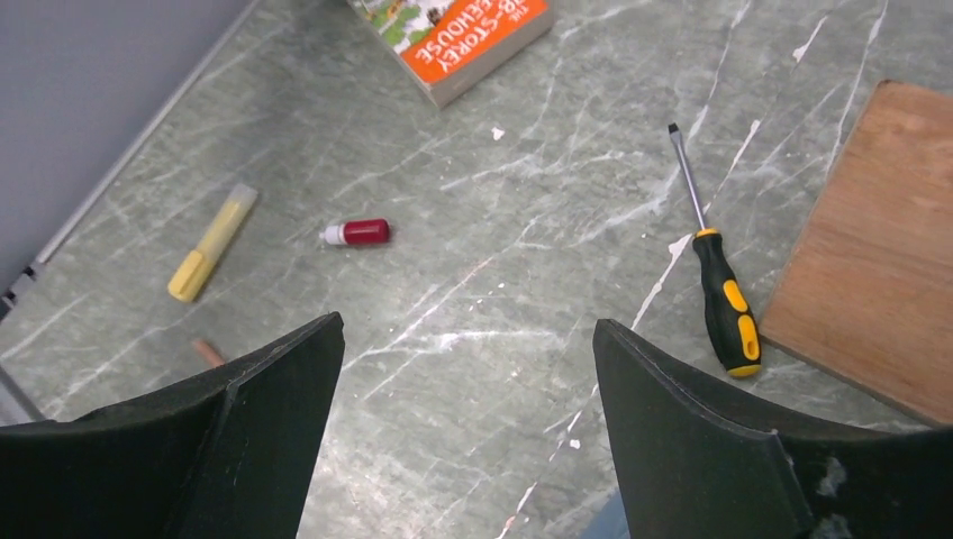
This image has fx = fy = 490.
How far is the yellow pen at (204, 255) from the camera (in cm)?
43.1
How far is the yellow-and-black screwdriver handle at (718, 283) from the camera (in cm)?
33.1
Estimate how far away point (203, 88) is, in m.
0.51
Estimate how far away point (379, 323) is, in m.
0.40
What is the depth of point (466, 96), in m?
0.44
